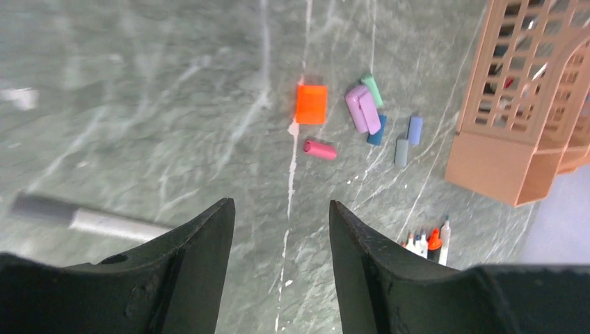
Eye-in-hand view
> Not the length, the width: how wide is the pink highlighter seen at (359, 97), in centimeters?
The pink highlighter seen at (359, 97): about 2.3 cm.
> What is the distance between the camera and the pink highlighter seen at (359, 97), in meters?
Somewhere near 0.264 m.
